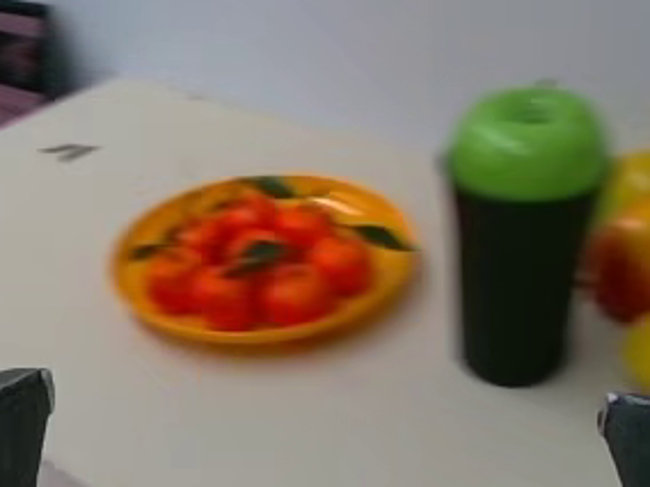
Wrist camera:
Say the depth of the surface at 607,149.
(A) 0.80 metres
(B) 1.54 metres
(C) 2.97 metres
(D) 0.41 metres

D

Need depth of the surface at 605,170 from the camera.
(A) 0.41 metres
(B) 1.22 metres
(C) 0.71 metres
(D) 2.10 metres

A

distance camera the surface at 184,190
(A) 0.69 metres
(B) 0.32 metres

A

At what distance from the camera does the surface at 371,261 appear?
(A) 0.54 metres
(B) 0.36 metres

A

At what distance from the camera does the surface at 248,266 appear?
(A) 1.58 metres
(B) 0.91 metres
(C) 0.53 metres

C

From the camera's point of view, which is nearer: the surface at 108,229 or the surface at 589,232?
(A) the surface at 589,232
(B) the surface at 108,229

A

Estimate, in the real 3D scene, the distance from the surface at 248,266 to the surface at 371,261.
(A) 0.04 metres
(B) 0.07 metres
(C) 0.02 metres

B

